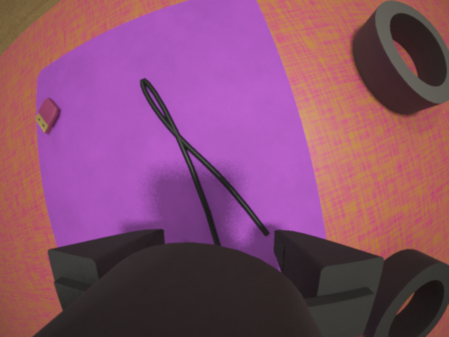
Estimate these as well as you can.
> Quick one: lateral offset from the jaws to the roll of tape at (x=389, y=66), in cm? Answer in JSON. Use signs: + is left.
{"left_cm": -13.5}
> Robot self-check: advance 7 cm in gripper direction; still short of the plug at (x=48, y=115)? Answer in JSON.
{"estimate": false}
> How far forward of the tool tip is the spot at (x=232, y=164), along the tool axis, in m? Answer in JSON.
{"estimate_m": 0.037}
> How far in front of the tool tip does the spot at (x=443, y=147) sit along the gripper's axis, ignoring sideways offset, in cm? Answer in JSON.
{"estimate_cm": 3.1}
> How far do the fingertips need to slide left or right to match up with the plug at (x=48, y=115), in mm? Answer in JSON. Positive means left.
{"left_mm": 189}
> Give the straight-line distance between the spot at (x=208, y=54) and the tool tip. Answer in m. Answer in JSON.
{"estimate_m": 0.157}
